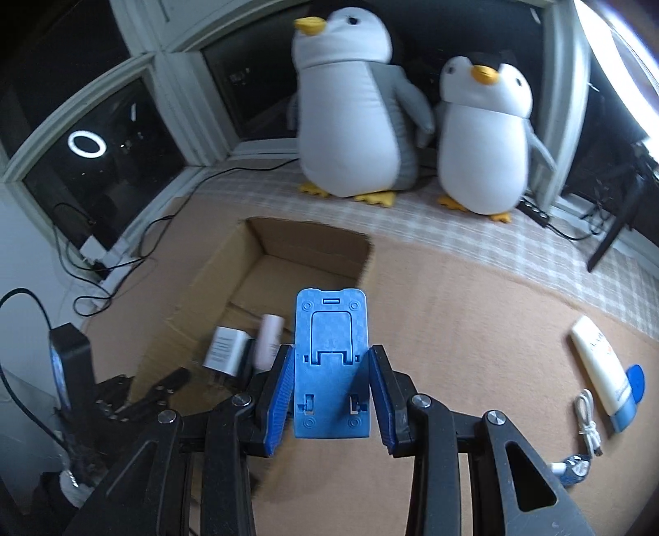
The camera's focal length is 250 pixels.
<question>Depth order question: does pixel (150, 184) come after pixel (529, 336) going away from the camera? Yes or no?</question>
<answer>yes</answer>
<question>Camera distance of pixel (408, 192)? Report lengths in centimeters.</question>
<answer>34.8 centimeters</answer>
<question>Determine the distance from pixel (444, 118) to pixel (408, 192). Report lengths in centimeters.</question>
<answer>13.1 centimeters</answer>
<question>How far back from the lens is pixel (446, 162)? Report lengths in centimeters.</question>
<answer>26.2 centimeters</answer>
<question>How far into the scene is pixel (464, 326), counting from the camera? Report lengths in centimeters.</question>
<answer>22.3 centimeters</answer>
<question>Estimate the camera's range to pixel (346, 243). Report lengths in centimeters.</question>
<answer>24.1 centimeters</answer>
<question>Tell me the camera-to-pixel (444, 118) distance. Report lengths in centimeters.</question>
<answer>23.3 centimeters</answer>
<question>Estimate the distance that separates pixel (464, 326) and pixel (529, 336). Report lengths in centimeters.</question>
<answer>7.6 centimeters</answer>
